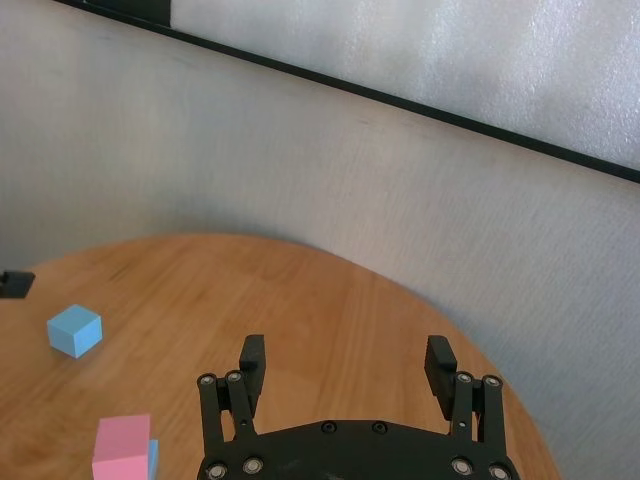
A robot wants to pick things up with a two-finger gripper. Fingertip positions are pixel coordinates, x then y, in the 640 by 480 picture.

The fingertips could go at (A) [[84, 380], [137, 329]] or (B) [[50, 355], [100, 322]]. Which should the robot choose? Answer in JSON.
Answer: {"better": "B", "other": "misses"}

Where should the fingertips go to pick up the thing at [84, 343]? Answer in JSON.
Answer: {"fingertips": [[30, 361], [108, 314]]}

